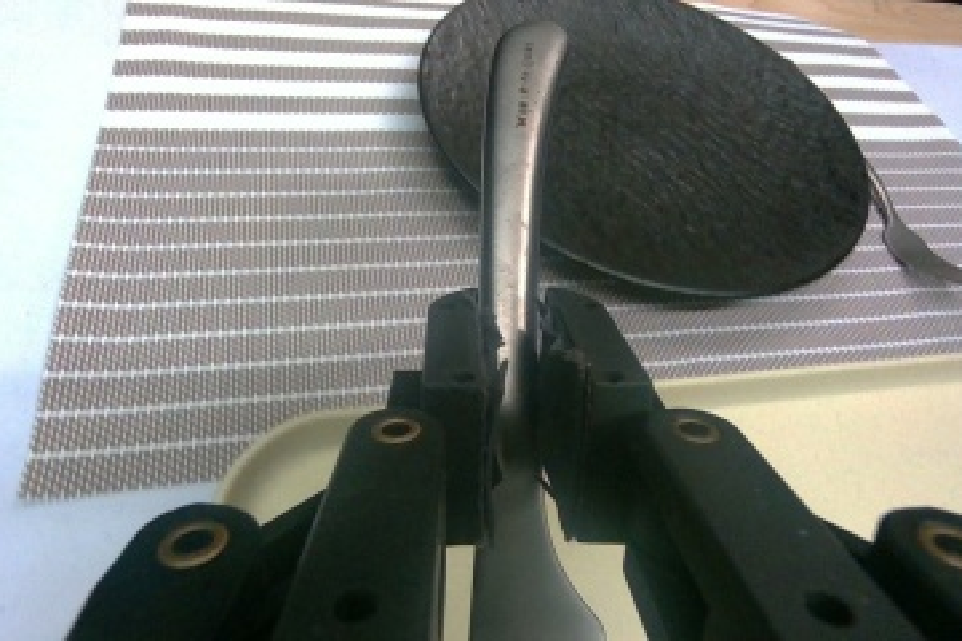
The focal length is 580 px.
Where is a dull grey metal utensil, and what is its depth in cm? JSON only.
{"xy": [530, 607], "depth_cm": 8.1}
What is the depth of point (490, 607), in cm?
8.2
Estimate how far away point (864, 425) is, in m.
0.212
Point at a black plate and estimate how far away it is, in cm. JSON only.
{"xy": [706, 188], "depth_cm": 25.9}
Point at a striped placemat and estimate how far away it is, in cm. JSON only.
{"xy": [279, 228], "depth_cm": 22.0}
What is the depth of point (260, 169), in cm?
23.4
